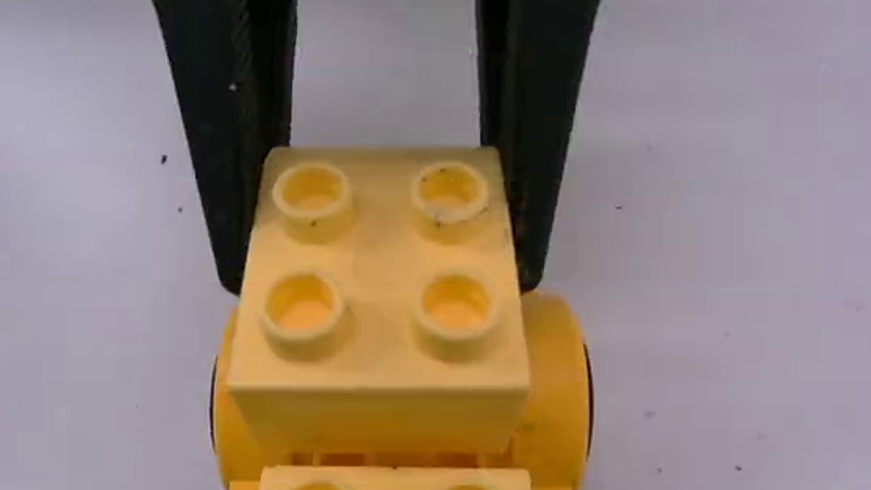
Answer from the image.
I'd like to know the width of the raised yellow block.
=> 3.1 centimetres
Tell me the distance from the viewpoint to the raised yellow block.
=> 7.0 centimetres
